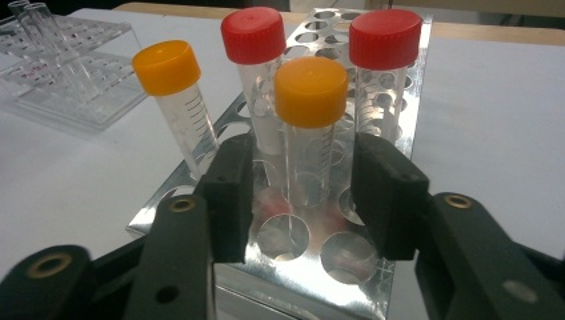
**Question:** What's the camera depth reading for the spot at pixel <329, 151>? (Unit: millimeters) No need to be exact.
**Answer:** 95 millimetres

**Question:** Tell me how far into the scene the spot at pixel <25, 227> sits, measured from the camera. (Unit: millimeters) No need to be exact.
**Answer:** 210 millimetres

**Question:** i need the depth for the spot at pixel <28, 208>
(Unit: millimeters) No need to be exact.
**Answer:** 222 millimetres

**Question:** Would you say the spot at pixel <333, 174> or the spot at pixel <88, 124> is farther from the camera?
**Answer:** the spot at pixel <88, 124>

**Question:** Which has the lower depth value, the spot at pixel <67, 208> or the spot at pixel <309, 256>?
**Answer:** the spot at pixel <309, 256>

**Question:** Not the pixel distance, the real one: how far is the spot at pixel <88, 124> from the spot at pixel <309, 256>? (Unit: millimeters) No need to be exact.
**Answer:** 291 millimetres

